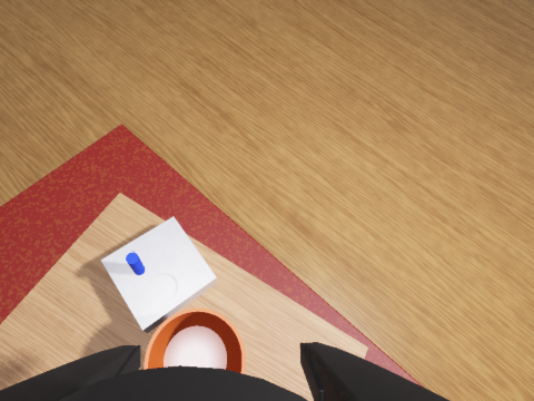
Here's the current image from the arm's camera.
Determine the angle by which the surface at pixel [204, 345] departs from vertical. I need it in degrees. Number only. 90
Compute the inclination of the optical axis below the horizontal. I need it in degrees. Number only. 62
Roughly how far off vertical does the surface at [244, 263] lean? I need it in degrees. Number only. 90
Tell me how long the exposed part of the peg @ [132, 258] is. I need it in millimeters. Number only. 44
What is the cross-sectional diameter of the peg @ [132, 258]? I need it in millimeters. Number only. 11
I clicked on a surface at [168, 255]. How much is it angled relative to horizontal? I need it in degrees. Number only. 0
